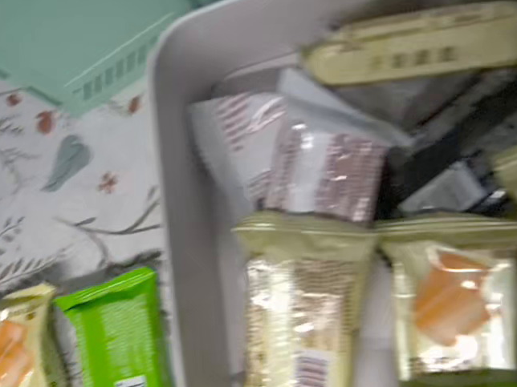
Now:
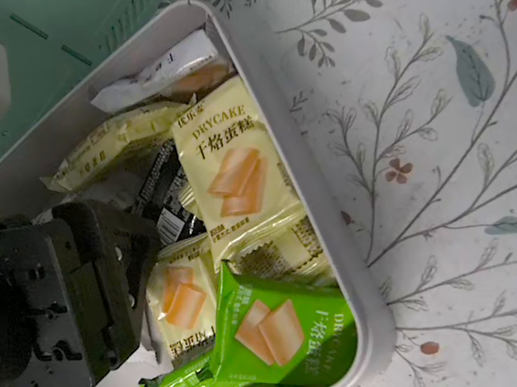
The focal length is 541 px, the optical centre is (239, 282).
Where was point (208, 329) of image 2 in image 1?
[484, 360]
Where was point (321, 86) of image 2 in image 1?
out of view
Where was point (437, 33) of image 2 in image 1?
out of view
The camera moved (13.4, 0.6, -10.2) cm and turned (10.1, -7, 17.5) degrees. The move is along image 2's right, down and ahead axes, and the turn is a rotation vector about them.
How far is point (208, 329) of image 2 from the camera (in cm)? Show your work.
Same point in image 1: (484, 360)
Lens distortion: small, but non-square pixels can throw off triangulation
Depth ≈ 28.2 cm
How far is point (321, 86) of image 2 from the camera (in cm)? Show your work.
Same point in image 1: out of view, so can't triangulate
Depth ≈ 28.5 cm
